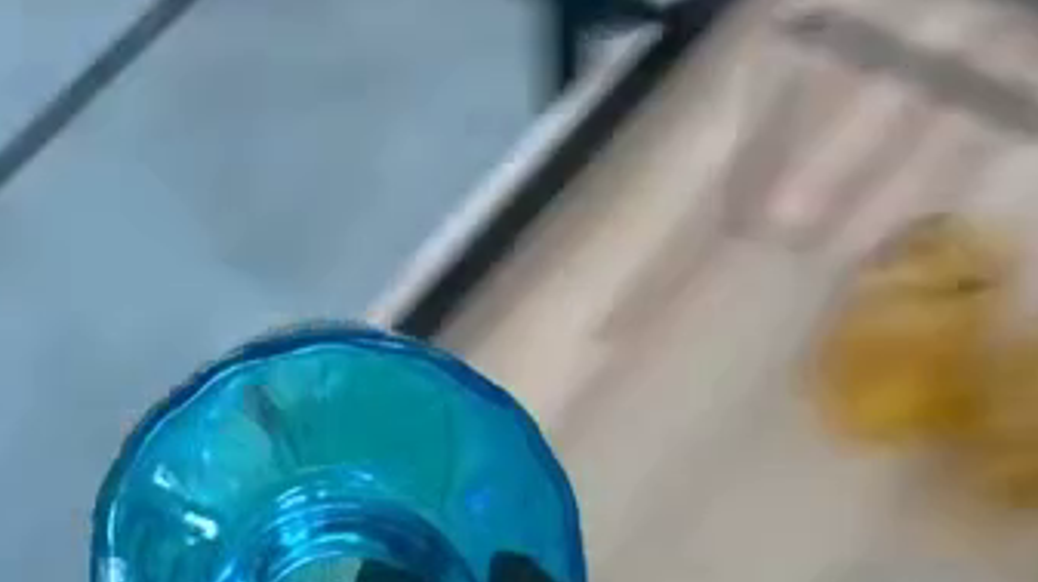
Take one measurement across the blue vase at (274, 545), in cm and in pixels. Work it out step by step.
Actual size ≈ 5.6 cm
Opposite edges: (97, 530), (582, 571)
Size in the image = √((582 − 97)² + (571 − 530)²) = 487 px
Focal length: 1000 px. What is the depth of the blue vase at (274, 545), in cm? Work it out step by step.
Distance from the camera = focal length × actual size / size in the image = 1000 × 5.6 / 487 = 11.5 cm
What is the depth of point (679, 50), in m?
0.600
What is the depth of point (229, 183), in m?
1.766
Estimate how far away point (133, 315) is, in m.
1.684
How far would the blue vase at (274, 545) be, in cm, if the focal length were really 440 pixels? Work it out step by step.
Distance from the camera = focal length × actual size / size in the image = 440 × 5.6 / 487 = 5.1 cm
